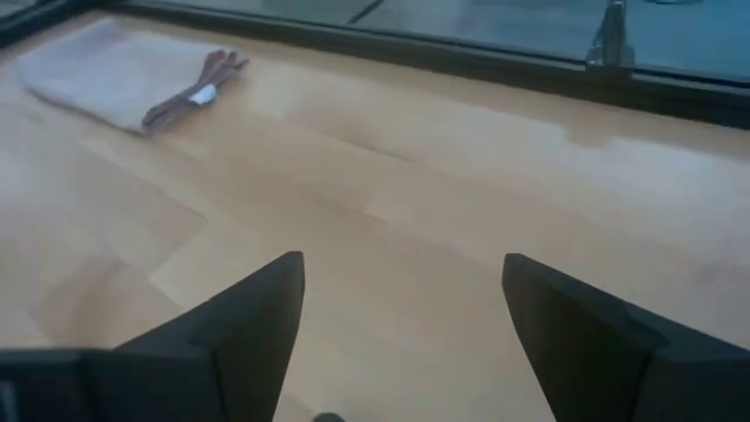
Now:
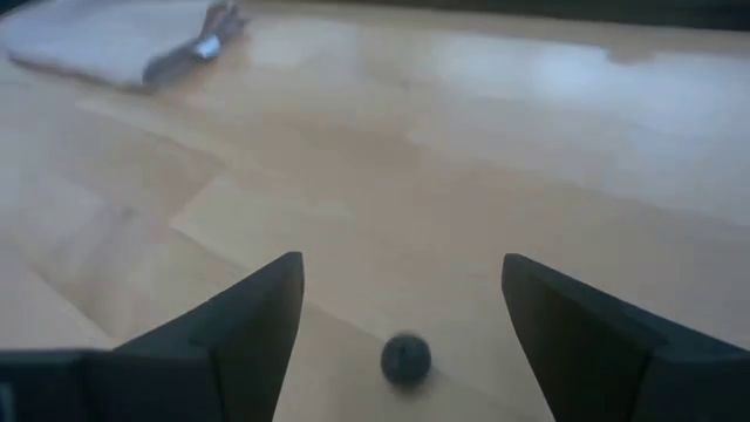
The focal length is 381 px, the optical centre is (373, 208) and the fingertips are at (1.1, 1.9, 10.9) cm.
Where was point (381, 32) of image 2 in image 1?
[364, 86]
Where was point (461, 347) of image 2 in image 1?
out of view
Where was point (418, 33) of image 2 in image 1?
[396, 92]
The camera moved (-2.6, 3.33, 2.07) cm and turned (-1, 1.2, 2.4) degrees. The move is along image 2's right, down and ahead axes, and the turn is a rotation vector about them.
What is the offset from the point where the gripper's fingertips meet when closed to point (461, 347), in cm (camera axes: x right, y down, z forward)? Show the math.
Same point in image 1: out of view, so can't triangulate
Estimated depth ≈ 12.6 cm
Right of the camera = (x - centre x) × depth / focal length = (461 - 373) × 12.6 / 381 = 2.9 cm
Down from the camera = (y - centre y) × depth / focal length = (347 - 208) × 12.6 / 381 = 4.6 cm
From the fingertips = (right, down, depth) - fingertips = (2.9, 4.6, 12.6) - (1.1, 1.9, 10.9) = (1.8, 2.7, 1.7) cm
Between the fingers? no
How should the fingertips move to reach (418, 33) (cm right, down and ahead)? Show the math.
Same point in image 1: (396, 92)
Lens distortion: small
Without the rotation = (396, 92) rotated by (1, -1.2, -2.4) degrees = (383, 84)
Shift in y = 84 - 33 = 51 px
Pixels from centre = 84 - 208 = -124 px
Depth = (focal length × move down - pixels from centre × move ahead) / shift = (381 × 3.33 - (-124) × 2.07) / 51 = (1268.73 - (-256.68)) / 51 = 1525.41 / 51 = 29.9 cm
Right of the camera = (x - centre x) × depth / focal length = (418 - 373) × 29.9 / 381 = 3.5 cm
Down from the camera = (y - centre y) × depth / focal length = (33 - 208) × 29.9 / 381 = -13.7 cm
From the fingertips = (right, down, depth) - fingertips = (3.5, -13.7, 29.9) - (1.1, 1.9, 10.9) = (2.4, -15.6, 19.0) cm
Between the fingers? no
